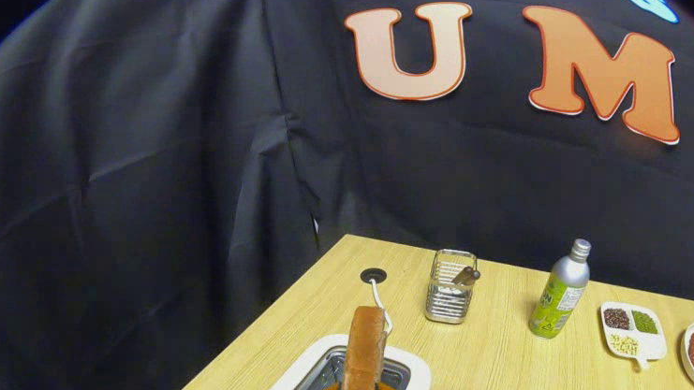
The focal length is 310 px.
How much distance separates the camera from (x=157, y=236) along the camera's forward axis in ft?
1.966

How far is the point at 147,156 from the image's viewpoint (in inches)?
22.58

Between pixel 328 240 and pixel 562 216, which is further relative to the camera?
pixel 328 240

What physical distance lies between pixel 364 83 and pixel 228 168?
1.449 feet

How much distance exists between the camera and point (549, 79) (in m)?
0.502

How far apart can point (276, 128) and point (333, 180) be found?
26.1cm

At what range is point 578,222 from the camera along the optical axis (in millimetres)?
559

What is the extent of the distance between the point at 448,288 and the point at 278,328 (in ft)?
0.942

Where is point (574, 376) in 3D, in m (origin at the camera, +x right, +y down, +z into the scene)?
(0.338, 0.278, 0.277)

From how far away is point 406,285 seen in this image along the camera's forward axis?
55.0 cm

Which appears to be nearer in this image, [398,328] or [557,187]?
[398,328]

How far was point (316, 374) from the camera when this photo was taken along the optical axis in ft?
0.677

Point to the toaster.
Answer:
(325,384)

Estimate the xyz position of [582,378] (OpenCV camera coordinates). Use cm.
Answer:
(35.0, 27.9, 26.8)

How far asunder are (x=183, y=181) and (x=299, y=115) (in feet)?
1.332

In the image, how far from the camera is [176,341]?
2.002 feet

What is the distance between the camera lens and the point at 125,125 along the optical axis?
20.32 inches

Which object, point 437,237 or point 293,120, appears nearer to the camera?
point 437,237
